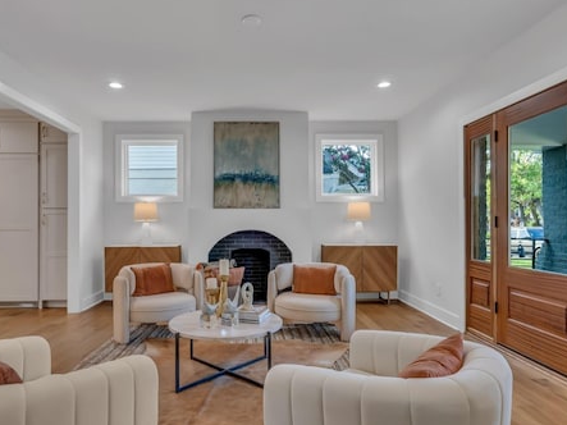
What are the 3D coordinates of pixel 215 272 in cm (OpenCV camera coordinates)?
(-56, 49, 311)

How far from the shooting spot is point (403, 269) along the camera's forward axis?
5.66 meters

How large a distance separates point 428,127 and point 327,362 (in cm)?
325

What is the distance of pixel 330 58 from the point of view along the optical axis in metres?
3.60

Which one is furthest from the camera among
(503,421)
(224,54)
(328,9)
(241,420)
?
(224,54)

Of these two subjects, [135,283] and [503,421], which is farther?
[135,283]

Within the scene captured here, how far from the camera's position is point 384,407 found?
119 centimetres

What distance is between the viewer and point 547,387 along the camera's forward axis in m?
2.78

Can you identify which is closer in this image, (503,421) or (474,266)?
(503,421)

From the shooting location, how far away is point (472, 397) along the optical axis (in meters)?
1.21

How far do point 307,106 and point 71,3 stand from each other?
10.3 ft

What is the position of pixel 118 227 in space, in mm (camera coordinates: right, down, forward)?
(-2470, 221, 5583)

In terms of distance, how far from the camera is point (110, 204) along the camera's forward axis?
220 inches

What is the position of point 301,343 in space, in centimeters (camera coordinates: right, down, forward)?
(16, 126, 371)

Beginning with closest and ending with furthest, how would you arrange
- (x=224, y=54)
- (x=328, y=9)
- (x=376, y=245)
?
(x=328, y=9) < (x=224, y=54) < (x=376, y=245)

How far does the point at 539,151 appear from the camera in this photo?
325 centimetres

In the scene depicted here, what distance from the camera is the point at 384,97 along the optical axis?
485 cm

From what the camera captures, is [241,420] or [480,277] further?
[480,277]

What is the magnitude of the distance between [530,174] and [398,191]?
2517 mm

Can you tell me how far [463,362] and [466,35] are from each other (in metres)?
2.75

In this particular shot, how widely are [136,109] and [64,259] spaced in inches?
86.5

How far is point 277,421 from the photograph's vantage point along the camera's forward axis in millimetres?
1361

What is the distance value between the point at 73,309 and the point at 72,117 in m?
2.40
